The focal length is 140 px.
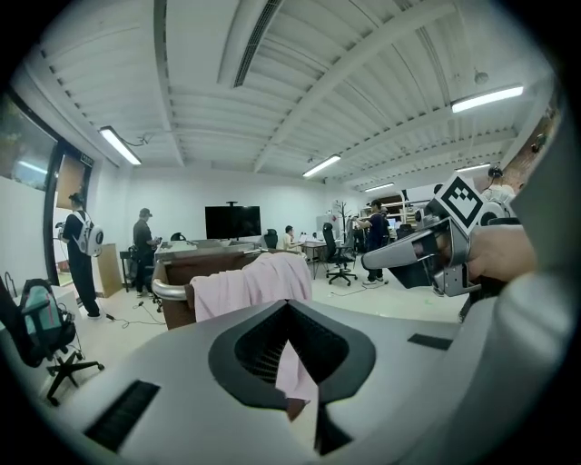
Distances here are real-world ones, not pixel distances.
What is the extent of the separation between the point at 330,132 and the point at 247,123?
5.054ft

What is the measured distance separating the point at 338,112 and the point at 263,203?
8.801 feet

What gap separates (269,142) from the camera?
245.3 centimetres

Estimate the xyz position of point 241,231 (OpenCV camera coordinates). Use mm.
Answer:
(-1022, 57, 2962)

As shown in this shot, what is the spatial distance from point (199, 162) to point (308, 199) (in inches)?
130.38

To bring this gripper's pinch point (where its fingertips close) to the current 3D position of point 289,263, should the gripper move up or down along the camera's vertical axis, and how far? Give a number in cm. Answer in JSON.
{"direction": "down", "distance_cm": 3.3}

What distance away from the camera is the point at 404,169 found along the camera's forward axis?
3530 millimetres

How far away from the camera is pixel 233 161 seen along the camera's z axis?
316.6cm

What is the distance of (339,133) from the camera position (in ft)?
7.448

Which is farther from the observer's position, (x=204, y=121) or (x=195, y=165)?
(x=195, y=165)

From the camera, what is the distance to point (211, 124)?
5.835 feet

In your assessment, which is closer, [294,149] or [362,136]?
[362,136]

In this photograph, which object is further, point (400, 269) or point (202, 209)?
point (202, 209)

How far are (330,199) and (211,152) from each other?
3.765 metres

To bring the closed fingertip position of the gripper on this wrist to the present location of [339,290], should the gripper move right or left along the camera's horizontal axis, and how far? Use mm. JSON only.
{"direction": "right", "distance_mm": 921}

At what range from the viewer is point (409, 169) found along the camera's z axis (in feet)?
11.388

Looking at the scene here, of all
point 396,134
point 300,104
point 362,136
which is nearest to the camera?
point 300,104

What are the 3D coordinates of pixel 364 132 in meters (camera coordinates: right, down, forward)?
(1.496, -1.882, 2.124)

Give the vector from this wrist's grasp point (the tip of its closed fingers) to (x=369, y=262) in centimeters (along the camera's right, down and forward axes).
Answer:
(11.3, -0.4, 7.1)

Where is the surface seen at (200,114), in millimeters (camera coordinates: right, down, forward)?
(-1328, -1731, 1494)

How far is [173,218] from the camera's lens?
254.0 cm

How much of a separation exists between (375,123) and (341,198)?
2997 millimetres

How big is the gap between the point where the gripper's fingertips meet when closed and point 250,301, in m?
0.167

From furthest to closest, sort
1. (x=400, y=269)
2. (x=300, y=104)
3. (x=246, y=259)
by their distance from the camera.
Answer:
(x=300, y=104), (x=246, y=259), (x=400, y=269)

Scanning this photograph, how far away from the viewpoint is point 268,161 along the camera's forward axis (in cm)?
333.1

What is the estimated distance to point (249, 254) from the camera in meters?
0.594

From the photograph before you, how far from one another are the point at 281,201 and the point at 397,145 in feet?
10.892
